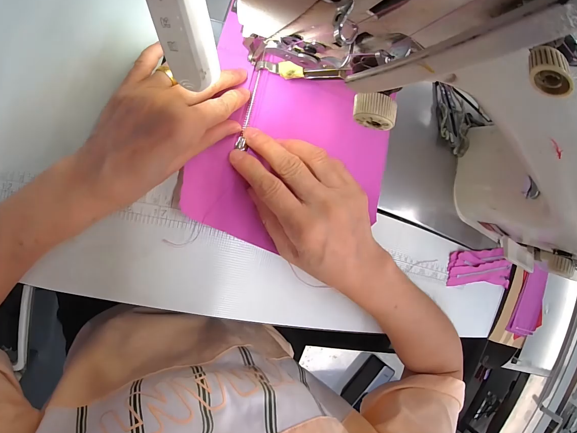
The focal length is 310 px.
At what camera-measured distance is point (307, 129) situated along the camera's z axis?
0.251 meters

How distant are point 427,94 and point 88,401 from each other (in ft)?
1.467

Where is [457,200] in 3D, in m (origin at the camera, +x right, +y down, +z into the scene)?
(0.208, -0.025, 0.341)

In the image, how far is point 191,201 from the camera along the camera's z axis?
0.217 m

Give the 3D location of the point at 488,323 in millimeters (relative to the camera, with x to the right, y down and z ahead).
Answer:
(347, 157, 423)

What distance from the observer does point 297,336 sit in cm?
56.4

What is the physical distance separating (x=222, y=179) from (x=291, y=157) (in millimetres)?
55

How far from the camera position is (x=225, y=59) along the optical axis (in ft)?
0.724

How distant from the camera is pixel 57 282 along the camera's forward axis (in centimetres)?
18.4

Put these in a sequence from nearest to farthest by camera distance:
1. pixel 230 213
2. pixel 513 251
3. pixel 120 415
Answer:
pixel 120 415 → pixel 230 213 → pixel 513 251

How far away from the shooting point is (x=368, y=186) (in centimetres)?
27.6

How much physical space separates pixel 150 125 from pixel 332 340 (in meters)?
0.554

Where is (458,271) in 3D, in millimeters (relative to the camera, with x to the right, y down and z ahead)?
(225, 61, 360)

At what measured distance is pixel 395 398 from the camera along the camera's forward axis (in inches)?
10.89

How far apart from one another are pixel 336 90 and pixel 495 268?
0.356 metres

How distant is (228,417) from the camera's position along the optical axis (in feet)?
0.641

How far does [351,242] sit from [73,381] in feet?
0.816

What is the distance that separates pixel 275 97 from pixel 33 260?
0.217 m

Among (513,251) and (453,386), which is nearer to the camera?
(453,386)

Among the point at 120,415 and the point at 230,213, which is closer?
the point at 120,415

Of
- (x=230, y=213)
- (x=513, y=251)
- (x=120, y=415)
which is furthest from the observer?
(x=513, y=251)

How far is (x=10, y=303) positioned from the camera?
56.6 centimetres

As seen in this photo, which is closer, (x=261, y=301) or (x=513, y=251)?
(x=261, y=301)
